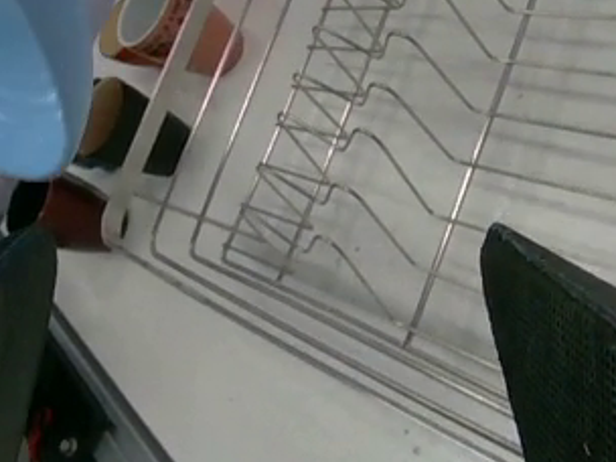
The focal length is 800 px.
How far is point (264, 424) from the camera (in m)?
0.484
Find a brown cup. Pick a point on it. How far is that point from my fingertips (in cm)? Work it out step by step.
Where the fingertips would meet: at (263, 210), depth ~ 14.9 cm
Brown cup: at (63, 203), depth ~ 62.7 cm
Ahead = object depth - fingertip depth = 62.7 - 14.9 = 47.8 cm
Right of the fingertips ~ -16.2 cm
Down from the fingertips ~ 5.3 cm
Distance = sqrt(ahead**2 + right**2 + down**2) = sqrt(47.8**2 + (-16.2)**2 + 5.3**2) = 50.7 cm
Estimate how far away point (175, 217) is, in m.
0.631
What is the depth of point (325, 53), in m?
0.576
